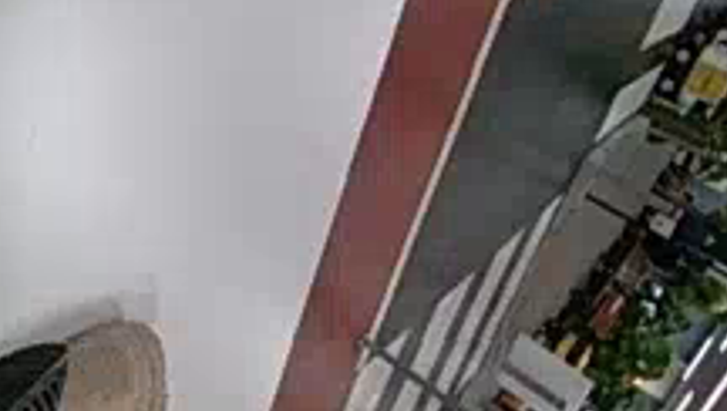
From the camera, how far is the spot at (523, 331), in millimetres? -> Roughly 9147 mm.
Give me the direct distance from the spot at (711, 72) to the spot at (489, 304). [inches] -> Around 159.6 in, point to point.
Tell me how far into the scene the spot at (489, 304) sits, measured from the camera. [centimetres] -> Roughly 645.8 cm from the viewpoint.
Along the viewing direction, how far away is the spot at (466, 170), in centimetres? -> Somewhere near 380.7 cm.
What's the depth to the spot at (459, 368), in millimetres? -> Its depth is about 6832 mm.
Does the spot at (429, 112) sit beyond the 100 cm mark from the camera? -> yep
